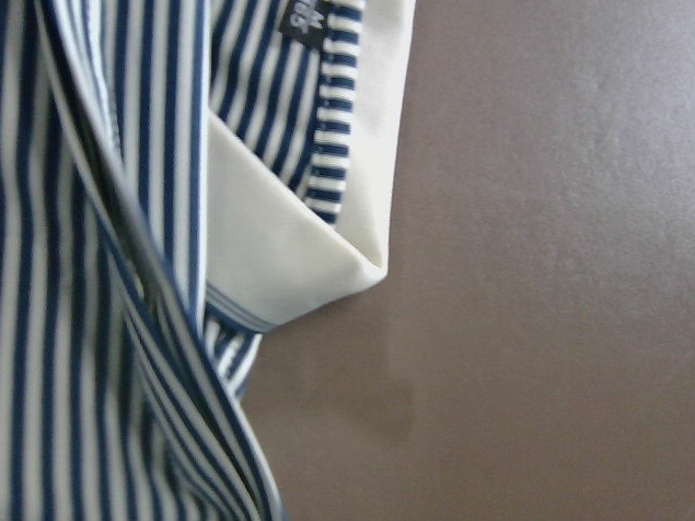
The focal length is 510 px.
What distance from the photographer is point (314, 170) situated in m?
0.147

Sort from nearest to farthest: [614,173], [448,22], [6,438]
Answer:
[6,438]
[448,22]
[614,173]

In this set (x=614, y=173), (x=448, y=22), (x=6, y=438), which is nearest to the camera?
(x=6, y=438)

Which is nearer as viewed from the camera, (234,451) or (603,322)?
(234,451)

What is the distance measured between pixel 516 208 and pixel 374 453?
104 mm

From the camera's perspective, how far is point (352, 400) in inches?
6.71

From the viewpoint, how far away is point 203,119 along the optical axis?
5.26 inches

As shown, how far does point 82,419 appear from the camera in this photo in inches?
5.12

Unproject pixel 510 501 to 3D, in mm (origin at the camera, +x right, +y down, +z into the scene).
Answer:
(66, 97, 204)

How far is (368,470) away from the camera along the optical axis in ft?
0.575

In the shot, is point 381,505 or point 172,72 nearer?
point 172,72

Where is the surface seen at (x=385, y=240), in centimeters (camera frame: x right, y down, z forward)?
(1.2, -0.6, 15.9)

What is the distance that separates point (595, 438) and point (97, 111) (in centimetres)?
22.7

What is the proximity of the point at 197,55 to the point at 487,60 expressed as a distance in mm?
104

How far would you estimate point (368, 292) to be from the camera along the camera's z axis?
17.0cm

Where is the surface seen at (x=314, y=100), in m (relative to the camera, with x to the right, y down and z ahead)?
(-0.009, -0.046, 0.145)

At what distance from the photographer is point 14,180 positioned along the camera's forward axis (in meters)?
0.122

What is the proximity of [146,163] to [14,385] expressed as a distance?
6.3 centimetres

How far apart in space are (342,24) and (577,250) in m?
0.131

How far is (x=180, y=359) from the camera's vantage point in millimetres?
127

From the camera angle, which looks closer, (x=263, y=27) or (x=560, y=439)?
(x=263, y=27)

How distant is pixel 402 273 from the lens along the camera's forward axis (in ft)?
0.572

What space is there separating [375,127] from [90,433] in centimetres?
11.6
